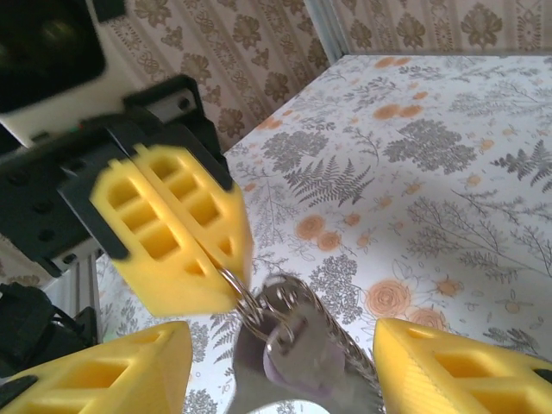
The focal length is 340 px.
**Question:** Measure how far the spot at (445, 50) and the spot at (311, 90) are from each other.
(a) 26.4cm
(b) 39.9cm
**Answer:** (a)

**Question:** How far is the spot at (375, 319) from where the picture was taken?
(a) 30.8cm
(b) 64.3cm
(c) 92.9cm
(d) 44.5cm
**Answer:** (a)

**Question:** Find the distance between the spot at (67, 360) and the camera.
(a) 3.2cm
(b) 6.9cm
**Answer:** (b)

**Question:** Need to know how much deeper the spot at (324, 79) is than the spot at (392, 379).
(a) 20.1cm
(b) 36.3cm
(c) 65.4cm
**Answer:** (c)

**Question:** How far away does the spot at (497, 114) sit from the point where this was shot?
(a) 41.1cm
(b) 78.2cm
**Answer:** (a)

